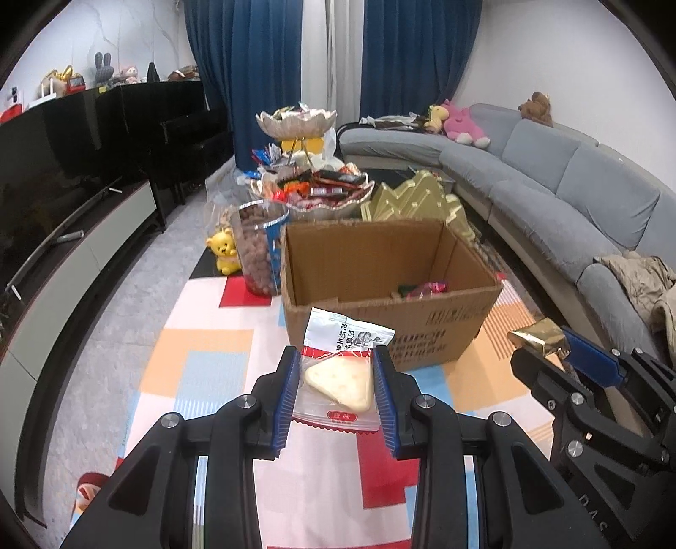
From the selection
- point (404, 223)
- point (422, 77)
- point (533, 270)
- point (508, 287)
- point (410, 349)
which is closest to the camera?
point (410, 349)

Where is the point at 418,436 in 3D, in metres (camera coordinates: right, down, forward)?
(0.025, 0.045, 0.066)

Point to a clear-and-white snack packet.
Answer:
[344, 365]

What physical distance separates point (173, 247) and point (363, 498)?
1576mm

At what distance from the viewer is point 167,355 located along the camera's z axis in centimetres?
33.9

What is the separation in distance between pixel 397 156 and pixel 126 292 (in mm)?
1947

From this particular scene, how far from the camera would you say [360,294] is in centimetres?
41.8

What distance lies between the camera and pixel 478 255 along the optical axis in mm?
283

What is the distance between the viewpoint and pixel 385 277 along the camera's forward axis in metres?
0.400

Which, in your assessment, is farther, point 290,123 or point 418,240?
point 290,123

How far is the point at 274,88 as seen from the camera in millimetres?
1854

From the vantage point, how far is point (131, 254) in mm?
1248

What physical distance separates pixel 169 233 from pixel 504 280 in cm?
180.6

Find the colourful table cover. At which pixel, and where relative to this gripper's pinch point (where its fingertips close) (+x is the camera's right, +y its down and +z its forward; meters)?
(203, 372), offset (-0.189, 0.087, 0.194)

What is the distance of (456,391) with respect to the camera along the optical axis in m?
0.305

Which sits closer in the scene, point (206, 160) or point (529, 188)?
point (529, 188)

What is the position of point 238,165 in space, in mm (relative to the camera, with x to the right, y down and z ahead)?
(-981, -1230, 2294)

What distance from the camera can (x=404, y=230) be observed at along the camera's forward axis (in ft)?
1.136

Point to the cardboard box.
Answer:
(380,321)

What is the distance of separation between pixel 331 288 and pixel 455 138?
217.8cm
